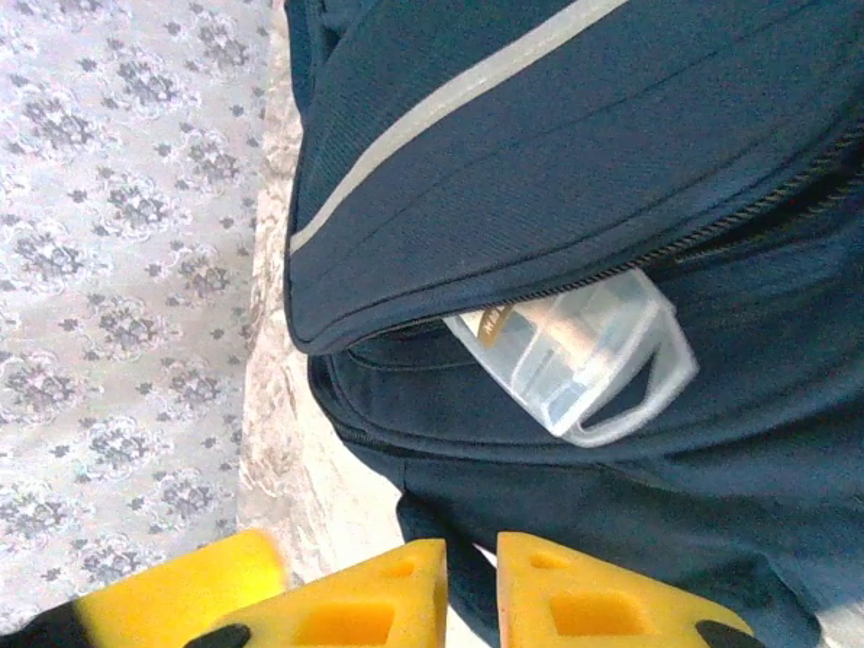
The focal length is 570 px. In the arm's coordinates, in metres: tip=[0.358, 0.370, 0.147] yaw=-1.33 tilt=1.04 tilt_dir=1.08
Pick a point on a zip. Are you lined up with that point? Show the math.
Zip: at (851, 160)
Where the gripper would land, going straight down: (721, 517)
Error right in the image ≈ 0.048 m
Error up in the image ≈ 0.065 m
Image right, in the arm's axes = (cos(yaw), sin(yaw)) = (cos(-1.33), sin(-1.33)) = (0.238, -0.971)
Image up, in the arm's axes = (-sin(yaw), cos(yaw)) = (0.971, 0.238)
Move = error right × image right + error up × image up = 0.048 × (0.238, -0.971) + 0.065 × (0.971, 0.238) = (0.075, -0.031) m
New position = tip + move = (0.358, 0.370) + (0.075, -0.031) = (0.433, 0.339) m
Distance to move = √(0.075² + (-0.031)²) = 0.081 m
Lined up (within 0.02 m)? 0.081 ≥ 0.02, so no
